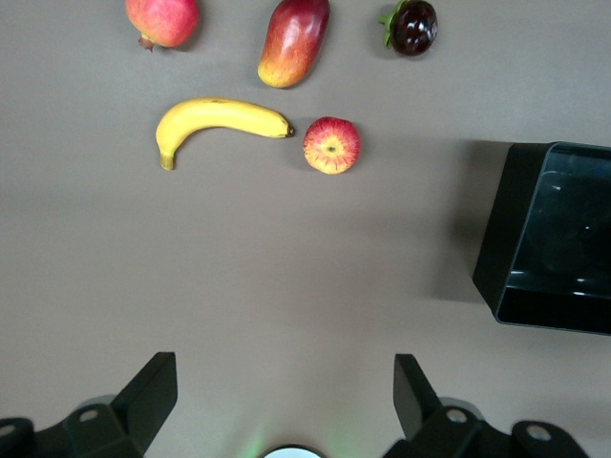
Is the apple at (331,140) small enough across to fit a 20 cm opening? Yes.
what is distance of the banana to the camera
Tell me briefly. I'd say 48.2 cm.
How much distance separates the camera from the apple at (331,140)? Tell me briefly. About 46.1 cm from the camera.
